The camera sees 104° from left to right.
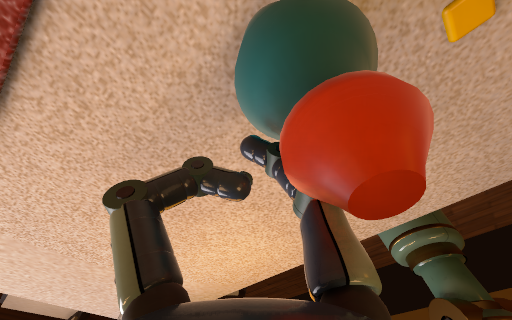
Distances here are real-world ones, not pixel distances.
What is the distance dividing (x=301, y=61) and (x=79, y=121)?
299mm

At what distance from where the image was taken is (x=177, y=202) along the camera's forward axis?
6.4 centimetres

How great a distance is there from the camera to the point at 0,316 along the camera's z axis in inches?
74.66

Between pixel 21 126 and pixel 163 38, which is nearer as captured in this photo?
pixel 163 38

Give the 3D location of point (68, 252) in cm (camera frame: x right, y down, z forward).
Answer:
(-40.7, 20.1, 43.4)

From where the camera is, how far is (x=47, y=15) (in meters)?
0.185

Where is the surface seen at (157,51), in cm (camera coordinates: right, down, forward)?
(-10.1, -11.1, 20.5)

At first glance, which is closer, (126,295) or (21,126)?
(126,295)

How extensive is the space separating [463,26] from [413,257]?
0.525 metres

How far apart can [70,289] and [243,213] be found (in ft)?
1.905

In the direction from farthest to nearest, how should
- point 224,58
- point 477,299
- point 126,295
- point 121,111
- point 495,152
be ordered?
point 477,299
point 495,152
point 121,111
point 224,58
point 126,295

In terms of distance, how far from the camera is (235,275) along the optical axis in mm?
513

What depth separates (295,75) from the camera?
65mm

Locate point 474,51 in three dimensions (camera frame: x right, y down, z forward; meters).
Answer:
(0.229, -0.114, 0.209)

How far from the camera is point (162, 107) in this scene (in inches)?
9.47

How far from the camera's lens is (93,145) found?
27.1 centimetres

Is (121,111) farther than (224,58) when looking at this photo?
Yes

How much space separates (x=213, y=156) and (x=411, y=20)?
0.865 ft

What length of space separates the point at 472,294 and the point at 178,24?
0.693 metres

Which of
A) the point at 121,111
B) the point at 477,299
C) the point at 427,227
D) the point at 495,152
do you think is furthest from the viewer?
the point at 427,227

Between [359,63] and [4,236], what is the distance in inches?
25.59

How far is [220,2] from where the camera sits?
0.182 meters

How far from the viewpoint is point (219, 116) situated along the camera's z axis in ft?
0.816
